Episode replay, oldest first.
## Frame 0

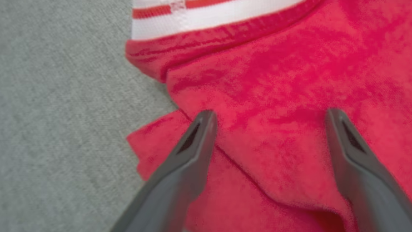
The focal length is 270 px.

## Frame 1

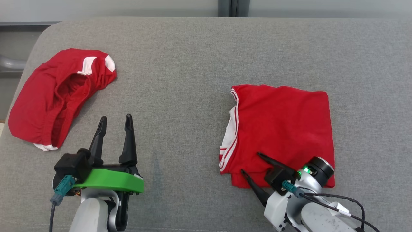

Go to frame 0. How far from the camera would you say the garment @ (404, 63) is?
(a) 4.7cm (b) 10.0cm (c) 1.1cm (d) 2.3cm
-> b
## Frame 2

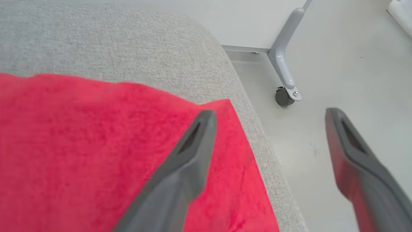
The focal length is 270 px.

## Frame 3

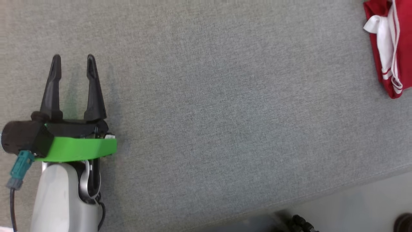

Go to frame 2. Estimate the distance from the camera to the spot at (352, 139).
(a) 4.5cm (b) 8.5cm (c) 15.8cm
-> b
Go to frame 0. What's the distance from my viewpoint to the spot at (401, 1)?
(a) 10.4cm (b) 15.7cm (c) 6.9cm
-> a
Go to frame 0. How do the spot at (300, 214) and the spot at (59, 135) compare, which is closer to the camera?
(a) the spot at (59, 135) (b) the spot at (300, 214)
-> b
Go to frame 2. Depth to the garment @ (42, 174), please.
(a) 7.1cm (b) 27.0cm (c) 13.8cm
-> c
